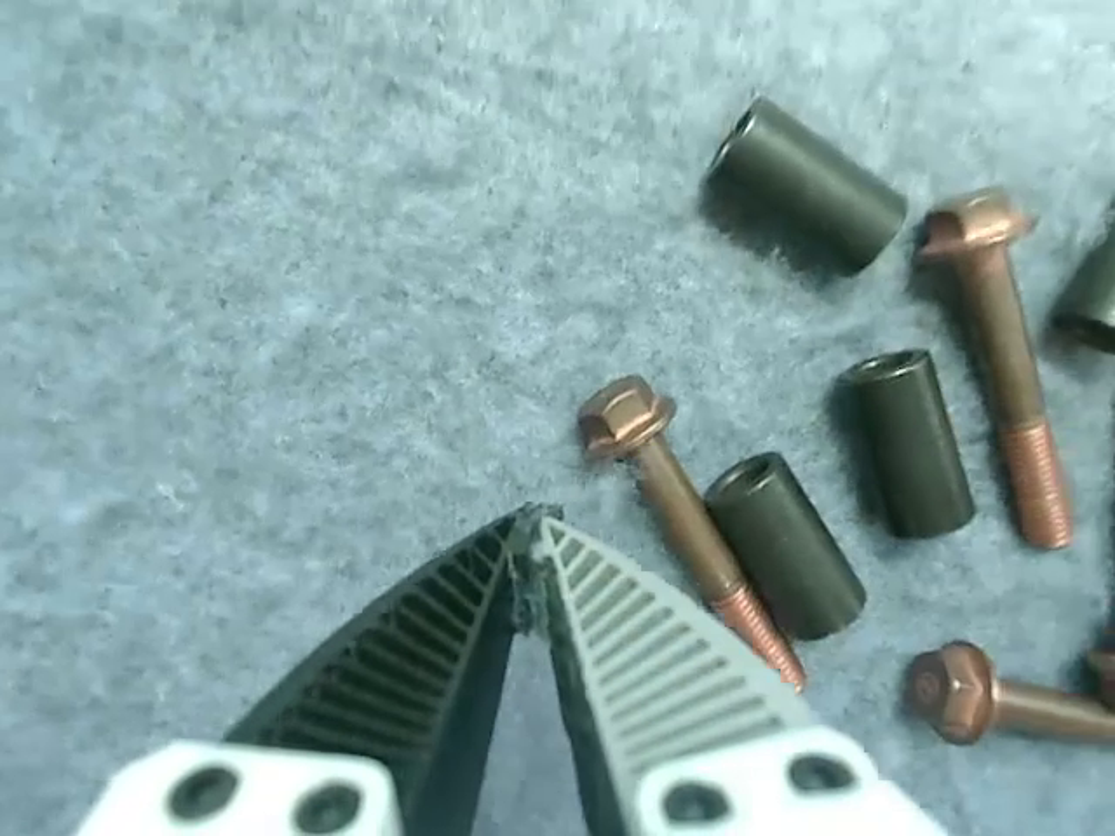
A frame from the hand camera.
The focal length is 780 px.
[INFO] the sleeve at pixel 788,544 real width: 1.8 cm
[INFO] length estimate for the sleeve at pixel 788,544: 3.7 cm
